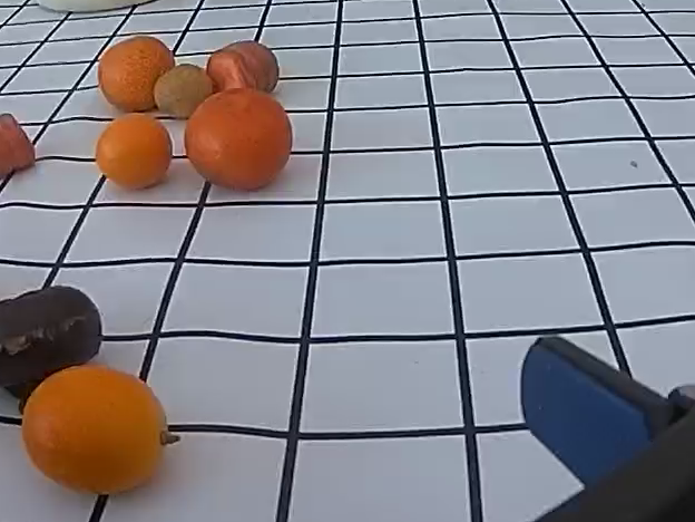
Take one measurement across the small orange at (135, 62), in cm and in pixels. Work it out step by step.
Actual span ≈ 3.7 cm
Edge pixels: (115, 105), (148, 36)
Span in pixels = √((148 - 115)² + (105 - 36)²) = 76 px
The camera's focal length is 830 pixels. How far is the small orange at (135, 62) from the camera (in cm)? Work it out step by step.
Distance = focal length × actual span / span in pixels = 830 × 3.7 / 76 = 40.4 cm
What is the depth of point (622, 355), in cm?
22.0
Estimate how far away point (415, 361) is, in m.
0.232
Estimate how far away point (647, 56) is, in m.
0.401
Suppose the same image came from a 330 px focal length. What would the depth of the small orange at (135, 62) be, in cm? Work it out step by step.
Distance = focal length × actual span / span in pixels = 330 × 3.7 / 76 = 16.1 cm
